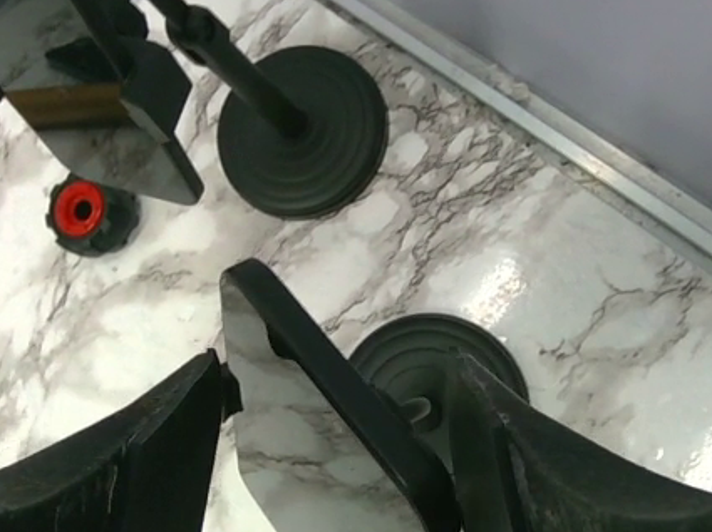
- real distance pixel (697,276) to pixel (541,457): 31.6cm
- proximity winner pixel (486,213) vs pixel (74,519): pixel (74,519)
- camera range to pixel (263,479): 18.1cm
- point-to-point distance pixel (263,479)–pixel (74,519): 11.3cm
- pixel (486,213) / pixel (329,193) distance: 9.6cm
